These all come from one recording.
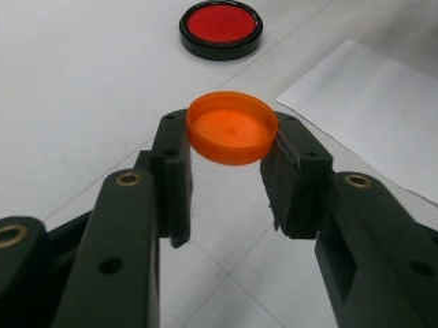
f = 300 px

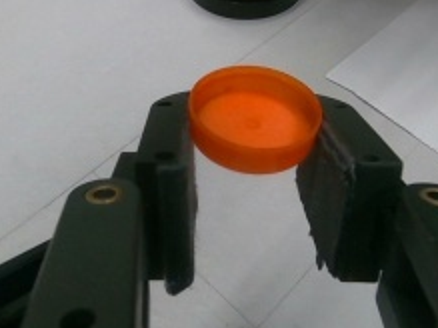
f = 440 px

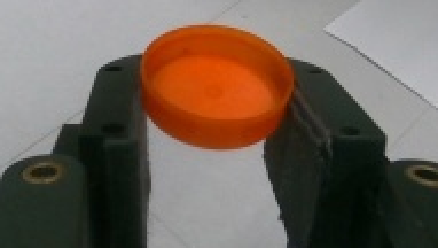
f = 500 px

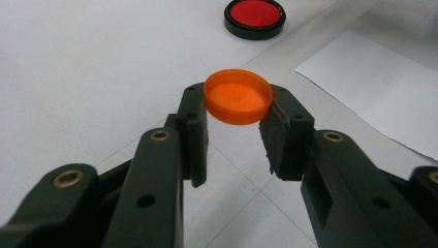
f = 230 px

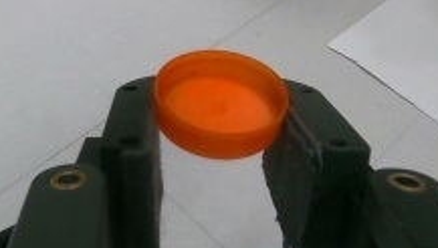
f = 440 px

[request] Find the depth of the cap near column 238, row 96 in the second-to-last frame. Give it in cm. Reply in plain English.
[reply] The cap near column 238, row 96 in the second-to-last frame sits about 11.1 cm away.
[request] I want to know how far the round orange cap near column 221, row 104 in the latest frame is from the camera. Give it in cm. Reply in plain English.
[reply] Maybe 10.9 cm.
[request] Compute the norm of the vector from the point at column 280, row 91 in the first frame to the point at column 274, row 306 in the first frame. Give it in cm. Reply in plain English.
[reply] approx 14.6 cm
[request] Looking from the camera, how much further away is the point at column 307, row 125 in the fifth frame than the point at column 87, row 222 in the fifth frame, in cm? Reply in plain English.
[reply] Close to 2.8 cm.
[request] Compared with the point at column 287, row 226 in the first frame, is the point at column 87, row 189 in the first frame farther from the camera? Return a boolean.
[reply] true
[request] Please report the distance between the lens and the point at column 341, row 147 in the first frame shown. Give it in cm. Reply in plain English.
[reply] Its depth is about 19.3 cm.
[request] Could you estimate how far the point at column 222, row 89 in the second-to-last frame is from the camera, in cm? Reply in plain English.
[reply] 11.5 cm or so.
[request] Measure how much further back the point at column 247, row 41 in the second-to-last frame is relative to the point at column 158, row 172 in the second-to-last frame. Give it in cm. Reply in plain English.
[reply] 17.7 cm behind.
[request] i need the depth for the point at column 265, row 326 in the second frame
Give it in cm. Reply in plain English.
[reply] The camera is 14.7 cm from the point at column 265, row 326 in the second frame.
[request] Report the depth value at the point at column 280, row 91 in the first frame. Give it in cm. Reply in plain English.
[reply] About 22.0 cm from the camera.
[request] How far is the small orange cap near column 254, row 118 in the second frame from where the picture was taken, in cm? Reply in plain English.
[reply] 10.6 cm, roughly.
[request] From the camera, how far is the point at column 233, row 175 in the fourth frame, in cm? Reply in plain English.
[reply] Roughly 15.8 cm from the viewpoint.
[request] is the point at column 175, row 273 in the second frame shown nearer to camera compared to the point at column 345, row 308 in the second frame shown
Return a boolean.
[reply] true
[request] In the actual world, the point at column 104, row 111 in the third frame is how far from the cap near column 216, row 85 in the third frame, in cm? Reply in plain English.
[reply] ~2.8 cm
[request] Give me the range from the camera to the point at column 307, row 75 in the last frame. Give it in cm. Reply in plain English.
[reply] I'd estimate 21.1 cm.
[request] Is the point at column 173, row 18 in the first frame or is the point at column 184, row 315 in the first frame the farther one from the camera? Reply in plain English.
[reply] The point at column 173, row 18 in the first frame is the farther one.
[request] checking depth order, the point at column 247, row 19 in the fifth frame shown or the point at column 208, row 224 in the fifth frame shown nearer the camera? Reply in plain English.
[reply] Going with the point at column 208, row 224 in the fifth frame shown.
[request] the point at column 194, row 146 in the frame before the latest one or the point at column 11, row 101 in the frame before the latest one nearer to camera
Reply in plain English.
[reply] The point at column 194, row 146 in the frame before the latest one is the nearer one.
